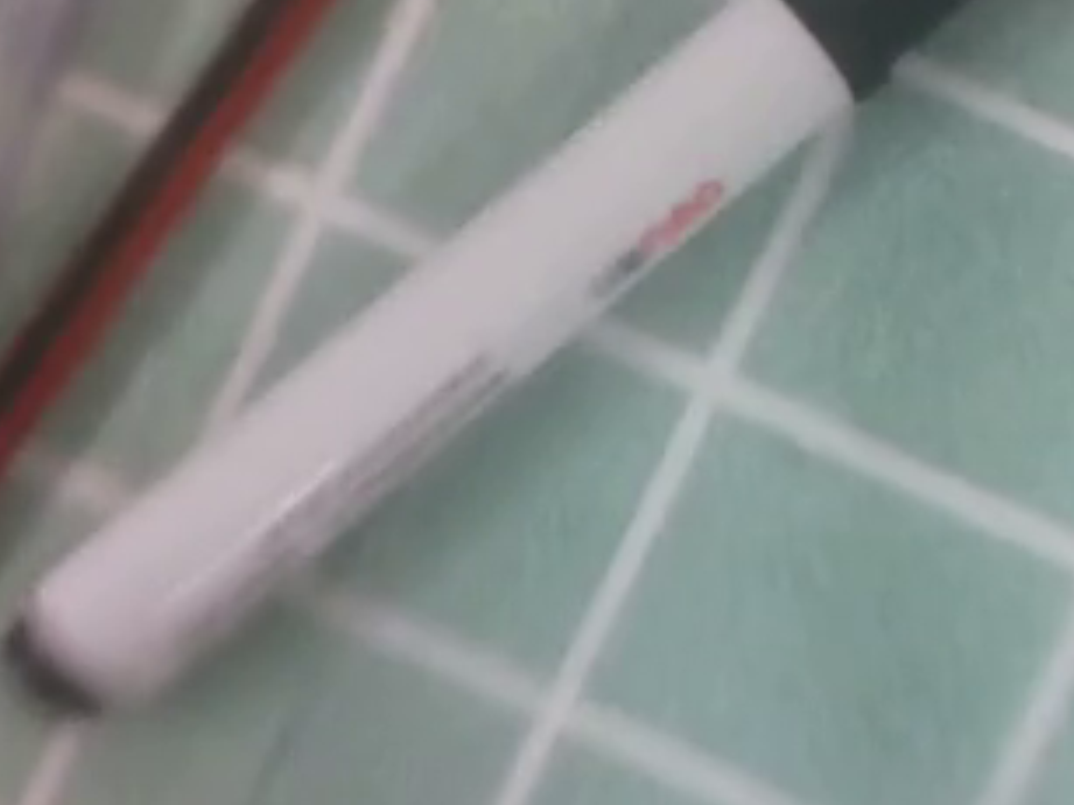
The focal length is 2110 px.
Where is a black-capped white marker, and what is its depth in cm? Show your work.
Position in the image: (848, 1)
Edge pixels: (517, 184), (615, 298)
Apparent size = sqrt((615 - 517)^2 + (298 - 184)^2) = 150 px
Actual size: about 1.6 cm
Depth = focal length * actual size / apparent size = 2110 * 1.6 / 150 = 22.5 cm
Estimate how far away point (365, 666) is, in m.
0.238
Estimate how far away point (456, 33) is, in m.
0.236
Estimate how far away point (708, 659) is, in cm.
23.7
